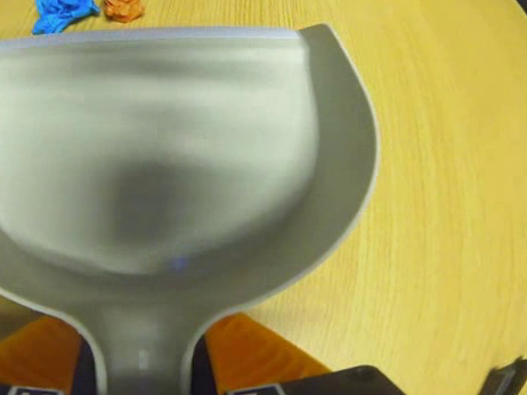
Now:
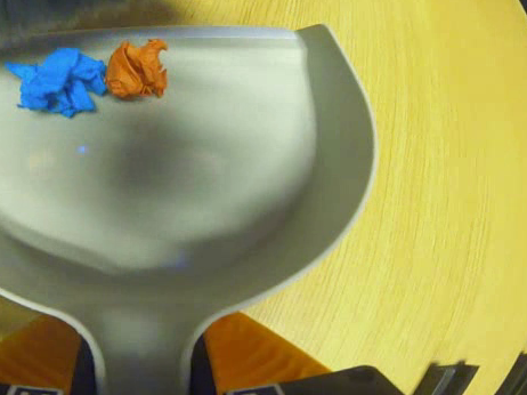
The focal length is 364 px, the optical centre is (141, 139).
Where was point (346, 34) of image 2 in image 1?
[348, 53]
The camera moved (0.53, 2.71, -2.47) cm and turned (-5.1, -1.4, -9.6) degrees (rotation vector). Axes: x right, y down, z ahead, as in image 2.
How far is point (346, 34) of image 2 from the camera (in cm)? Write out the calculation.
Same point in image 1: (348, 53)
Lens distortion: too large to triangulate
Estimated depth ≈ 22.7 cm
